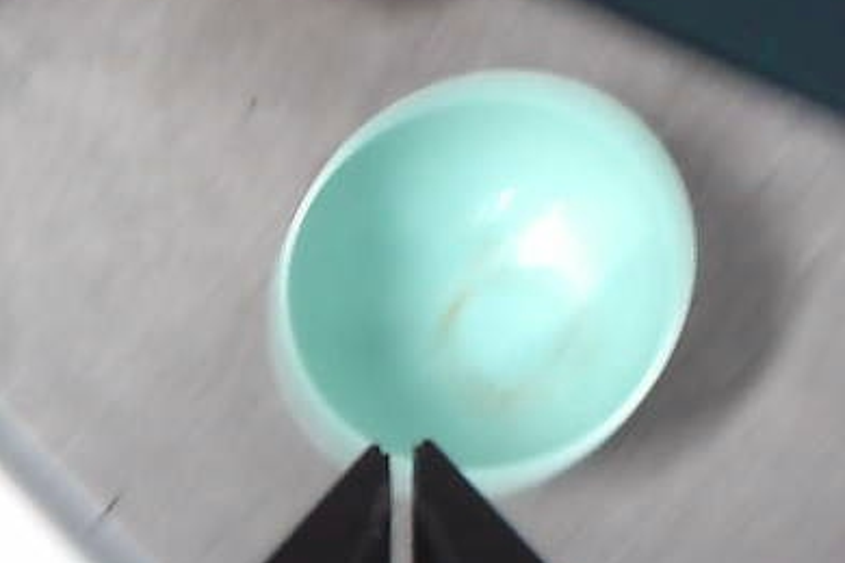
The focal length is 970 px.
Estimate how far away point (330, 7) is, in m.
0.399
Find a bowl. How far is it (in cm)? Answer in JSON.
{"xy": [486, 278], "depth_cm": 33.0}
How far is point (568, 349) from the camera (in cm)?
31.2
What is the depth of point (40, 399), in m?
0.377
